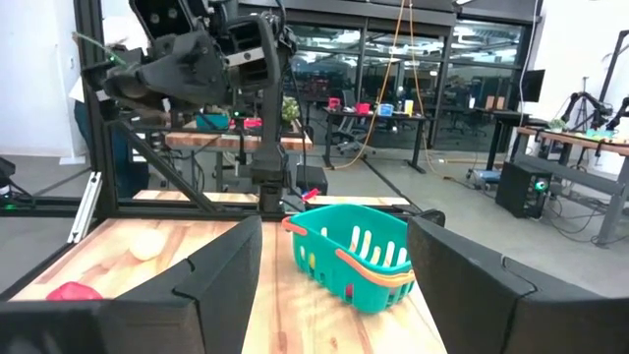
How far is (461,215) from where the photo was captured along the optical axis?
320.3 cm

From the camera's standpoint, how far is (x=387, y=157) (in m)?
5.30

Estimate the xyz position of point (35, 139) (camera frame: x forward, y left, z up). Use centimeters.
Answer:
(365.1, 323.7, 42.4)

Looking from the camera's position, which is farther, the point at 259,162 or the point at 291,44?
the point at 259,162

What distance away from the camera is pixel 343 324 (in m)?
0.45

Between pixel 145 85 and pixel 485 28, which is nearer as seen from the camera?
pixel 145 85

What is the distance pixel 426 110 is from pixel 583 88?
189.9 cm

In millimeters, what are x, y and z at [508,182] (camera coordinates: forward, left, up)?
(3450, -2110, -72)

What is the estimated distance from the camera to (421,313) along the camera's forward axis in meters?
0.48

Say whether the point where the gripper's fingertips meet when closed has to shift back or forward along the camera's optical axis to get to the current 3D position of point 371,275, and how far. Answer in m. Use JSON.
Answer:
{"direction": "forward", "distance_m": 0.312}

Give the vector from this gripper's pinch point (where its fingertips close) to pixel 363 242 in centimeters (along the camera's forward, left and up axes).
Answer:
(49.7, -8.1, -10.8)

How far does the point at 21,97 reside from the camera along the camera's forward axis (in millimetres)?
3534

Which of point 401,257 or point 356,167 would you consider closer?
point 401,257

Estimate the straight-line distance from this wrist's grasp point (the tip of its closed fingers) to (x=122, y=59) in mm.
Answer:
272

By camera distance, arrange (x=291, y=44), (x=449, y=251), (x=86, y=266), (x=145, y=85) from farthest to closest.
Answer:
(x=291, y=44)
(x=86, y=266)
(x=145, y=85)
(x=449, y=251)

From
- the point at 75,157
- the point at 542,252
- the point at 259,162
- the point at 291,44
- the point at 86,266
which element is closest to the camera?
the point at 86,266

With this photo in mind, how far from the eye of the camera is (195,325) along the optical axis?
0.181 feet

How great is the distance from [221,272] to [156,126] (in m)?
1.95

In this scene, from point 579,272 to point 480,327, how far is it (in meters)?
3.04

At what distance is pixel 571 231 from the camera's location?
3036 millimetres

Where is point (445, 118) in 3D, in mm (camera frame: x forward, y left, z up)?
(5027, -2067, 906)

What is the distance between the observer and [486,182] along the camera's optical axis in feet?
13.46

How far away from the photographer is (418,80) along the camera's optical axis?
15.714 feet

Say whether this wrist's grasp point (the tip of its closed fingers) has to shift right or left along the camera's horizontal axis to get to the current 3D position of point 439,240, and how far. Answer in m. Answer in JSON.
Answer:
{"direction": "right", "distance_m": 0.023}

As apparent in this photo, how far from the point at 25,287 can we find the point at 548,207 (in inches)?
169.50

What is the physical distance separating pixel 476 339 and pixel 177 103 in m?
0.27

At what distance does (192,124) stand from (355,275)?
6.095ft
